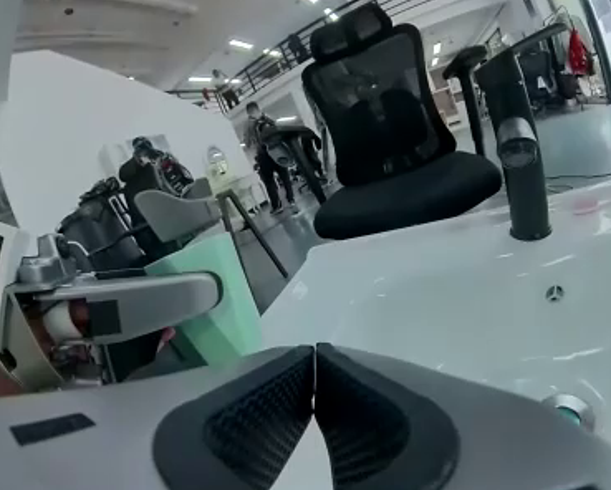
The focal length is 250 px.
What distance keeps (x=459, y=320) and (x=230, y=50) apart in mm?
6705

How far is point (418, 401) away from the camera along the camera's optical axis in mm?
67

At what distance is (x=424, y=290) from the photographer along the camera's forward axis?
0.730 ft

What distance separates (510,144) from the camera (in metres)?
0.123

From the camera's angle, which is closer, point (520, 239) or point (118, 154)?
point (520, 239)

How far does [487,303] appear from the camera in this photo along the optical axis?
0.175m

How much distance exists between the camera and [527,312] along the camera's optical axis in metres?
0.149

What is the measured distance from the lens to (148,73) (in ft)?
15.071

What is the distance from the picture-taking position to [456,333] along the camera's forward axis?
16.9cm

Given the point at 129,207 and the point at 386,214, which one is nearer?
the point at 386,214

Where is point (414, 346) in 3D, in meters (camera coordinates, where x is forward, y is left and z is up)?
(0.176, -0.082, -0.079)

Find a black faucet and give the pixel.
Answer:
(520, 169)

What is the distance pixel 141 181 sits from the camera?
1.538 m

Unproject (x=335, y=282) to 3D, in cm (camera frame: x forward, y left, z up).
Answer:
(30.0, -3.6, -4.5)

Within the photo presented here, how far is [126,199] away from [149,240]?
45.2 centimetres

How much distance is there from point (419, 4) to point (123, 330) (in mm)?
6031

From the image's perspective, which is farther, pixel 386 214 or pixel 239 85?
pixel 239 85

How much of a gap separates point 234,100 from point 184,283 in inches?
242.52
